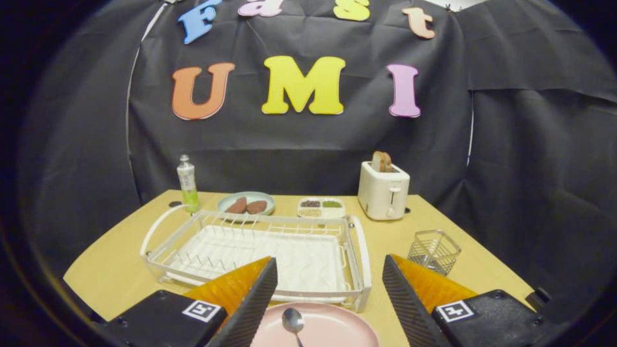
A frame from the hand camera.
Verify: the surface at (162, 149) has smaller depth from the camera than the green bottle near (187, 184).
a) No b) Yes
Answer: a
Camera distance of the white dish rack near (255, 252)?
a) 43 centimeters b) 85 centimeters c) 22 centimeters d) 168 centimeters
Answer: a
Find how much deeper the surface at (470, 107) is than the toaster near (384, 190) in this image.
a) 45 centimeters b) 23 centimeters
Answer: b
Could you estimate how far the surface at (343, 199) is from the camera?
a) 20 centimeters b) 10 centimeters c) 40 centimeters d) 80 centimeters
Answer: d
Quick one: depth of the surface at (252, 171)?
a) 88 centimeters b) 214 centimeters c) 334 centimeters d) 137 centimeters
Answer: a
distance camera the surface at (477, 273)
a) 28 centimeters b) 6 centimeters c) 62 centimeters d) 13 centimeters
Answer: a
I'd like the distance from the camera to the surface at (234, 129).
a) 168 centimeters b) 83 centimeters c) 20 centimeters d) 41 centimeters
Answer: b
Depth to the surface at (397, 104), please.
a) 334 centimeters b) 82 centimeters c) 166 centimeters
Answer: b
